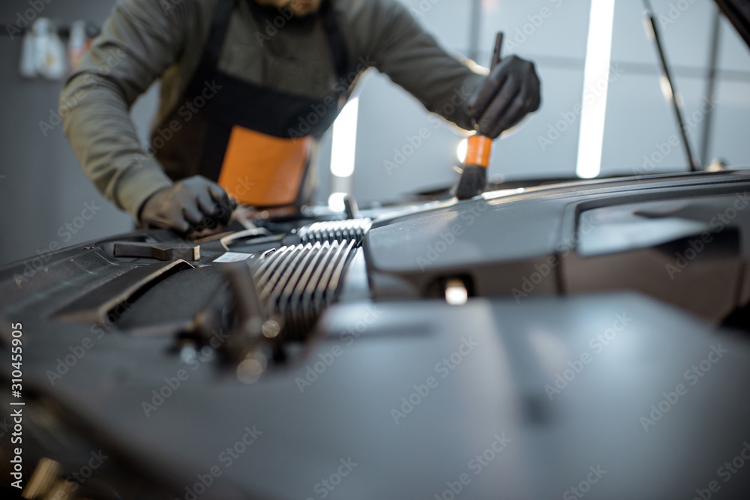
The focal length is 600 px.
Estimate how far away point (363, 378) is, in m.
0.40
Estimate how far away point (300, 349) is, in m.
0.41
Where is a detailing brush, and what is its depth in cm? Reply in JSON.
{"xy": [478, 150], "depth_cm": 80.6}
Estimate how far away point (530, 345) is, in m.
0.41
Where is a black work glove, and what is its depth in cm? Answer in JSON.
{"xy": [188, 206], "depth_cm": 72.9}
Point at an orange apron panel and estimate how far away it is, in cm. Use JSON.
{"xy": [263, 167], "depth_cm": 124.0}
